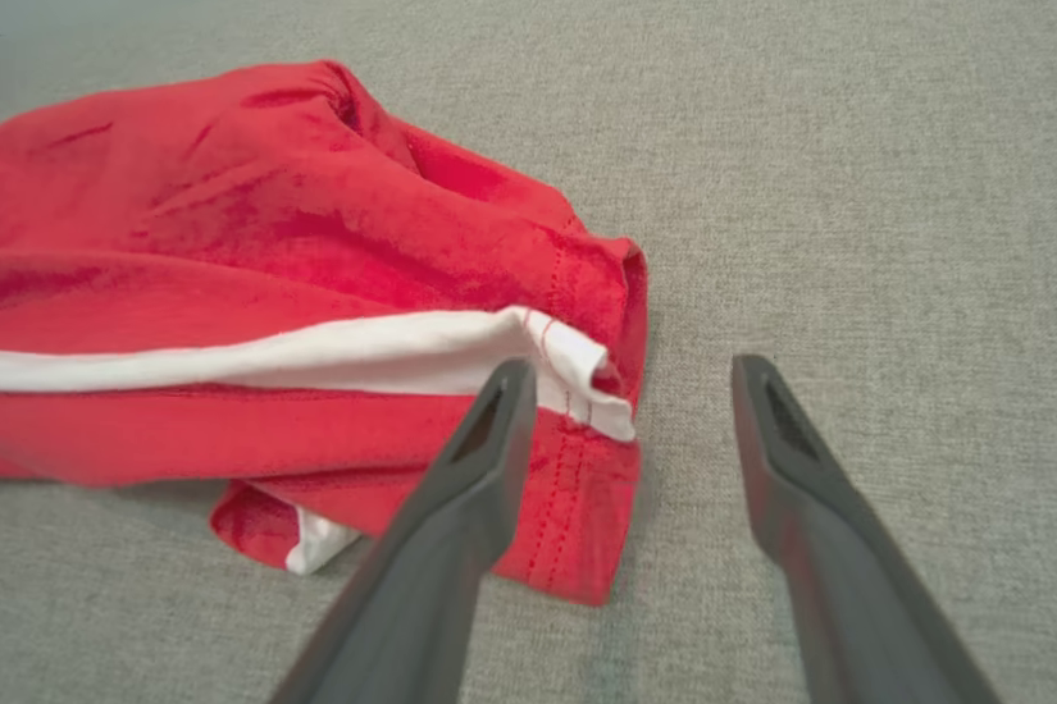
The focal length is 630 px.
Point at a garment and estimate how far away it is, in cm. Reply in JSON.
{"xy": [191, 280], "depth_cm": 15.6}
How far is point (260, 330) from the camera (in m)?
0.148
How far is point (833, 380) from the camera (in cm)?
15.5
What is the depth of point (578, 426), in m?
0.145
